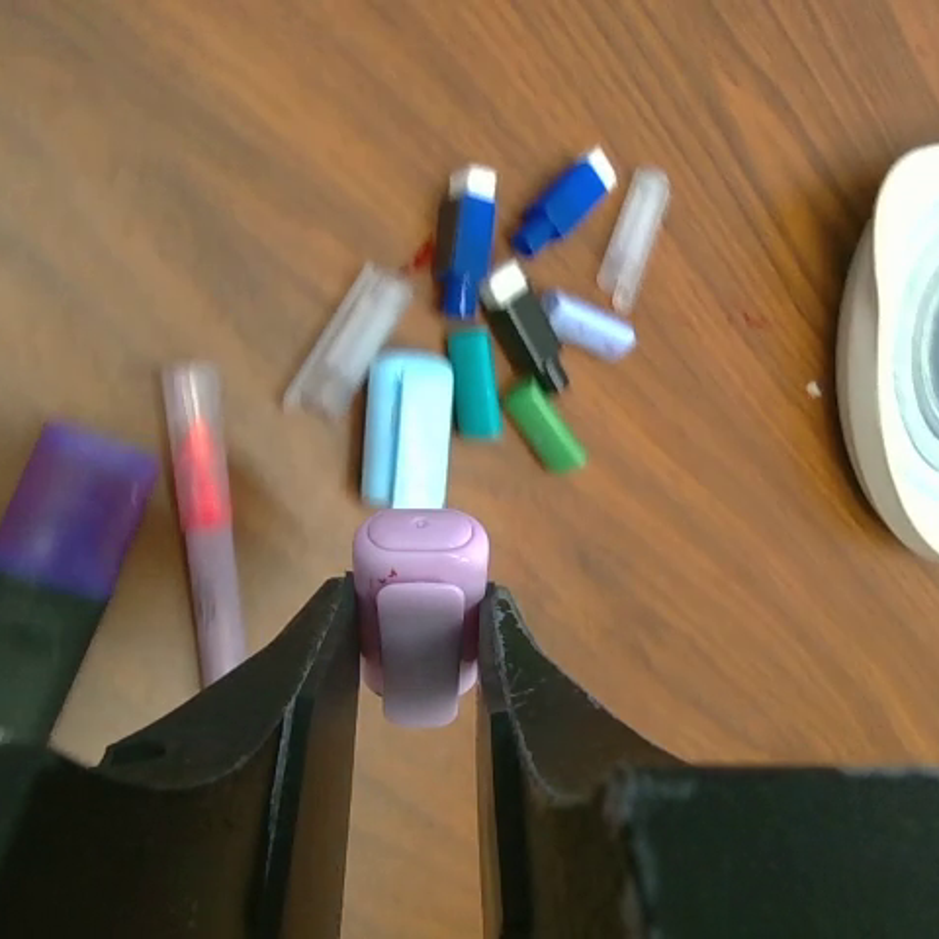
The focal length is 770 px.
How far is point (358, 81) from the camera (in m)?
0.201
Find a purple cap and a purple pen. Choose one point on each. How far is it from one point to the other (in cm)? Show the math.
Purple cap: pixel (85, 488), depth ≈ 16.3 cm
Purple pen: pixel (194, 390), depth ≈ 17.9 cm
Difference in the image plane ≈ 2.9 cm
Depth difference = 17.9 - 16.3 = 1.6 cm
Straight-line distance = √(difference in the image plane² + depth difference²) = √(2.9² + 1.6²) = 3.3 cm
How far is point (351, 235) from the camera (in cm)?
20.3
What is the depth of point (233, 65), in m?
0.185
